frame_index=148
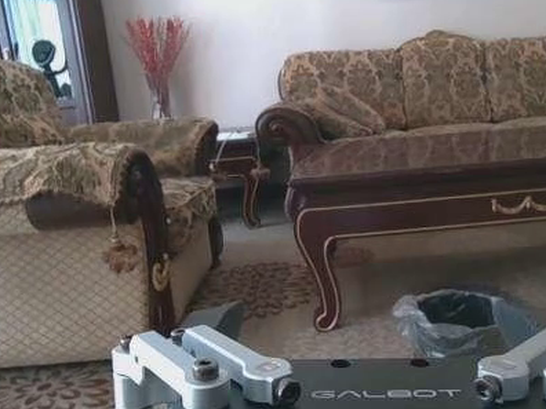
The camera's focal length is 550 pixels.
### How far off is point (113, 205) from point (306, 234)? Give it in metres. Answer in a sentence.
The vector from point (306, 234) to point (113, 205) has a length of 0.58 metres.

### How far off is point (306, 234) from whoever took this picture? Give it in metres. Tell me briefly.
The camera is separated from point (306, 234) by 1.67 metres.

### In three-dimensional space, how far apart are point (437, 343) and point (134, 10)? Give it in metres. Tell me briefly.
Point (437, 343) and point (134, 10) sit about 3.20 metres from each other.

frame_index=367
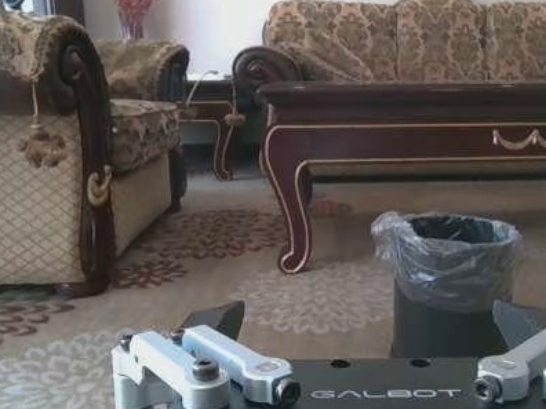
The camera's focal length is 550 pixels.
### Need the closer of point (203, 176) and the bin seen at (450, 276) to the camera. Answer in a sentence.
From the camera's viewpoint, the closer of point (203, 176) and the bin seen at (450, 276) is the bin seen at (450, 276).

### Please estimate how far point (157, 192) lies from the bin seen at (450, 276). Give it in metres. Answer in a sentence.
The estimated distance from the bin seen at (450, 276) to point (157, 192) is 1.28 metres.

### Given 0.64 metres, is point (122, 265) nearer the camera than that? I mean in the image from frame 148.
no

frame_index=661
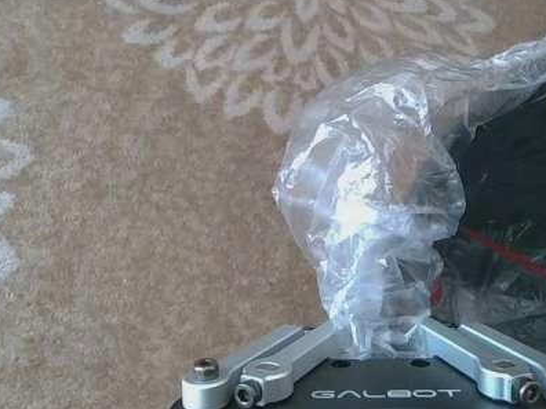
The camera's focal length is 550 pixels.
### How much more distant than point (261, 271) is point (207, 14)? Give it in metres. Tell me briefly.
Depth-wise, point (207, 14) exceeds point (261, 271) by 0.12 metres.

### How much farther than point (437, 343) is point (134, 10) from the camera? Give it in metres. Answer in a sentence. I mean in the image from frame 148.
The depth of point (134, 10) minus the depth of point (437, 343) comes out to 2.51 metres.

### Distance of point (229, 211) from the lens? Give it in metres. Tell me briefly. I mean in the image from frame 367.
Measured from the camera, point (229, 211) is 2.19 metres away.

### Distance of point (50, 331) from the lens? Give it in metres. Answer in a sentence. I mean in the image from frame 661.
From where the picture was taken, point (50, 331) is about 0.45 metres away.

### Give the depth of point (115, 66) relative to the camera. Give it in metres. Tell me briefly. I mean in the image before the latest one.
Along the camera's viewing axis, point (115, 66) is 2.00 metres out.

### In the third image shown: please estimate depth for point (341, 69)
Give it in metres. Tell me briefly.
The z-distance from the camera to point (341, 69) is 0.58 metres.

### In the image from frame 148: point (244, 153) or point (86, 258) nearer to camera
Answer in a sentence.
Point (244, 153) and point (86, 258) differ in depth, and the closer of them is point (86, 258).

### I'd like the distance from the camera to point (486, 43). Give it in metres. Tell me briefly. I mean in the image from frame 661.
The distance from the camera to point (486, 43) is 0.62 metres.

